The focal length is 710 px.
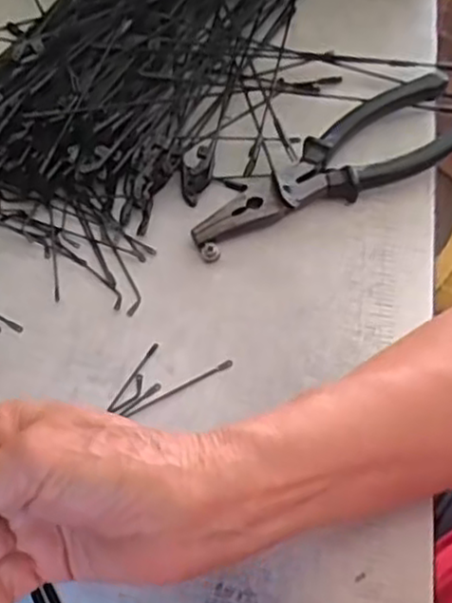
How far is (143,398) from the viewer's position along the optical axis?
0.344m

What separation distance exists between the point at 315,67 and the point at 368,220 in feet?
0.372

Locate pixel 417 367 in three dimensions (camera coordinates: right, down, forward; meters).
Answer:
(0.075, 0.027, 0.294)

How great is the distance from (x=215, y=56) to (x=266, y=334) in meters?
0.192

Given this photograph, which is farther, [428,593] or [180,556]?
[428,593]

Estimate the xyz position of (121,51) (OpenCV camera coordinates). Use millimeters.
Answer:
(-65, -151, 438)

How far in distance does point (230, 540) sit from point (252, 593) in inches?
2.47

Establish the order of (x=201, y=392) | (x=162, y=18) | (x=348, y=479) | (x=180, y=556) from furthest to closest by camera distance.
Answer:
(x=162, y=18) > (x=201, y=392) > (x=348, y=479) > (x=180, y=556)

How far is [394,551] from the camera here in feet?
1.033

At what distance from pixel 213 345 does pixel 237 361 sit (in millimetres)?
15

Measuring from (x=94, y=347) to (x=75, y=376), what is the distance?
0.019m

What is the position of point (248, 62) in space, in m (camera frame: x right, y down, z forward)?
(0.012, -0.146, 0.451)

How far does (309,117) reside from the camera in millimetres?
457

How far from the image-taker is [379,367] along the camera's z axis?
0.970 ft

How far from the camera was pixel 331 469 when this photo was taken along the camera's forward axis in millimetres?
269

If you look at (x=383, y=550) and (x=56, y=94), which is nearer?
(x=383, y=550)

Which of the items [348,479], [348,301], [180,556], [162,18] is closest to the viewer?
[180,556]

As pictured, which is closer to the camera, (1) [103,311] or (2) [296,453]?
(2) [296,453]

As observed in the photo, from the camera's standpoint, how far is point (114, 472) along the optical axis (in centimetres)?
23.6

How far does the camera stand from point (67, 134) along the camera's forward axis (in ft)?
1.319

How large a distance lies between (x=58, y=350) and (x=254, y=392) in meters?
0.101

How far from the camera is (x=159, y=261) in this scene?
0.387m

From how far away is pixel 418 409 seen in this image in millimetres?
282
